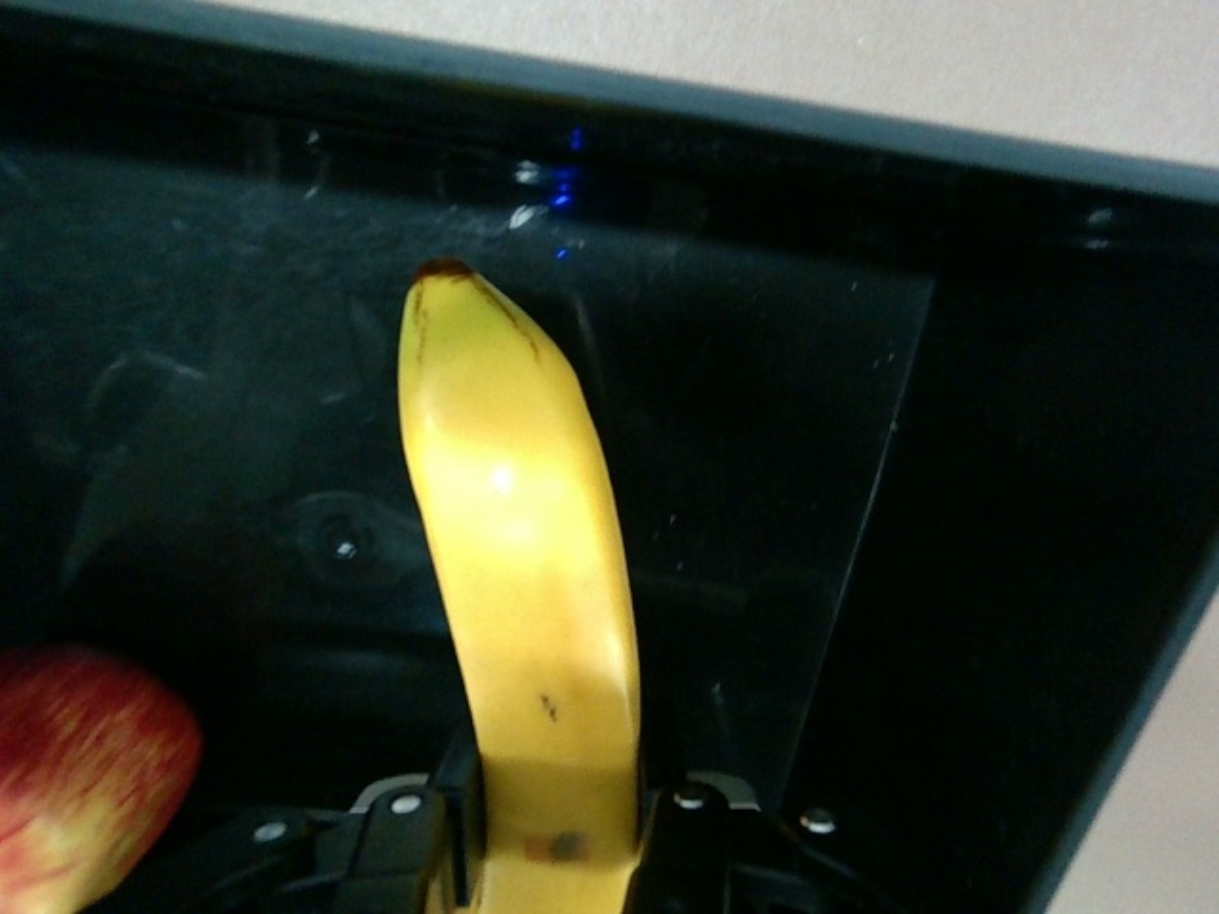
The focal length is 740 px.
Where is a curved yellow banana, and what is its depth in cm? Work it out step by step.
Pixel: (509, 480)
Opposite edges: (444, 600), (625, 571)
Span in the image = sqrt((625 - 444)**2 + (600 - 571)**2) = 183 px
Actual span ~ 3.2 cm
Distance = focal length * actual span / span in the image = 740 * 3.2 / 183 = 12.9 cm
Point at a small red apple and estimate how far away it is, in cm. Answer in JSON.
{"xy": [99, 743], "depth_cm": 18.5}
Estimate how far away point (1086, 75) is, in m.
0.17
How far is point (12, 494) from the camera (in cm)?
20.0
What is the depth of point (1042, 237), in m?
0.15
